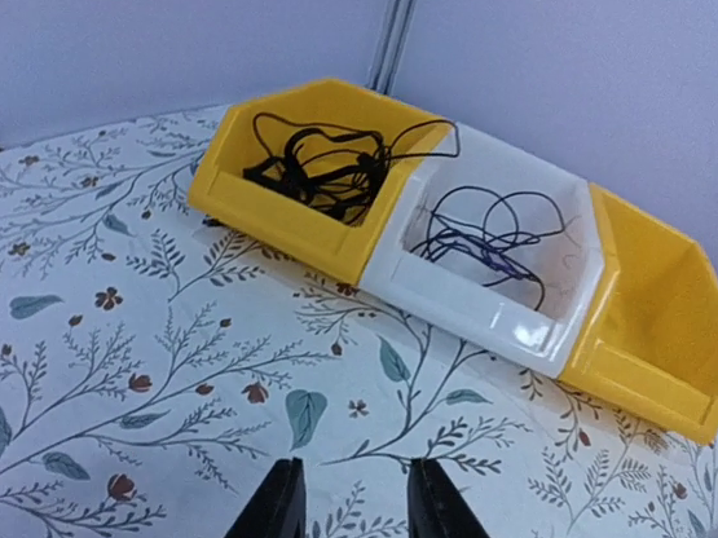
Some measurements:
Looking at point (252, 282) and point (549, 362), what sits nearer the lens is point (549, 362).
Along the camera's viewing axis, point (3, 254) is 21.5 cm out.
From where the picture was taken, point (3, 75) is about 28.4 cm away.
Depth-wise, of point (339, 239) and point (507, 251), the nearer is point (339, 239).
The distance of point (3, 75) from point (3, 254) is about 20.8 cm.
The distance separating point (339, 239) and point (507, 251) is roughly 15.5 cm.
